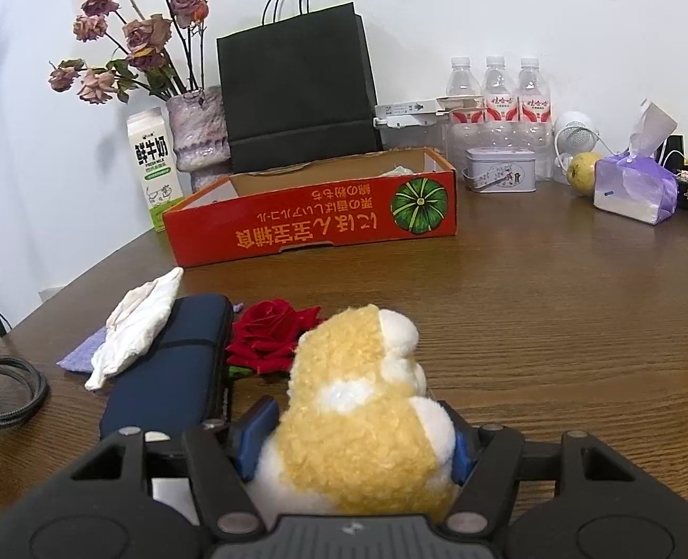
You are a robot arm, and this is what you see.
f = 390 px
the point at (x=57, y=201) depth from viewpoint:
899 millimetres
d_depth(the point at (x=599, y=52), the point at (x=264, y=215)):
110 millimetres
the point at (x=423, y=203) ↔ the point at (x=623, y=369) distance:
256 millimetres
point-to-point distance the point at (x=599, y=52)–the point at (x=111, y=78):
870 millimetres
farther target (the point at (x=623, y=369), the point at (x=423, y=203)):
The point at (x=423, y=203)
